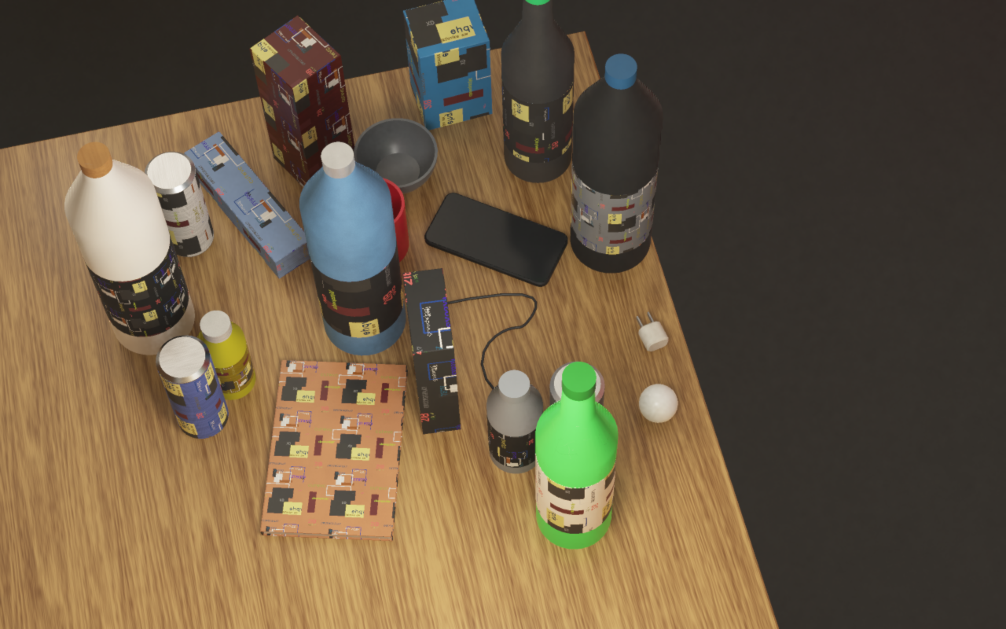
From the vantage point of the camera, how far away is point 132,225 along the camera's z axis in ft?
5.852

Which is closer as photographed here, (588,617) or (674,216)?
(588,617)

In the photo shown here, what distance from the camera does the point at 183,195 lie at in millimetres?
1939

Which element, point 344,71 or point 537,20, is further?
point 344,71

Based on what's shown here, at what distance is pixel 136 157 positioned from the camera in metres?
2.109

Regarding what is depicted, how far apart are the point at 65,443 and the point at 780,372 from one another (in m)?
1.349

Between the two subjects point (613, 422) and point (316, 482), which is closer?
point (613, 422)

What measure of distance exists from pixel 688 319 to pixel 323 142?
111.7 cm

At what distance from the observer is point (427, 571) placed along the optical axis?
1863mm

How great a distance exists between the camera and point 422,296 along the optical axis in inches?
71.27

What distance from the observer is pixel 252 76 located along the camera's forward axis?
3250mm

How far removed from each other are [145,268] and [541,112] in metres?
0.442

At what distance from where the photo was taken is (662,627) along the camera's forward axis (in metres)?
1.830

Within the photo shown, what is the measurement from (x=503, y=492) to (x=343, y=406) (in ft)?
0.622

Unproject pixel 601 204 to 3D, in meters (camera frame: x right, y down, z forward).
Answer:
(0.100, -0.111, 1.910)

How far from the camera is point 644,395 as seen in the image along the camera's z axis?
1.917 metres

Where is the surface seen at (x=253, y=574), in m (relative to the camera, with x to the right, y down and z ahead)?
(-0.248, 0.258, 1.864)

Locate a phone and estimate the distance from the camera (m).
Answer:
[496, 239], 2.039 m
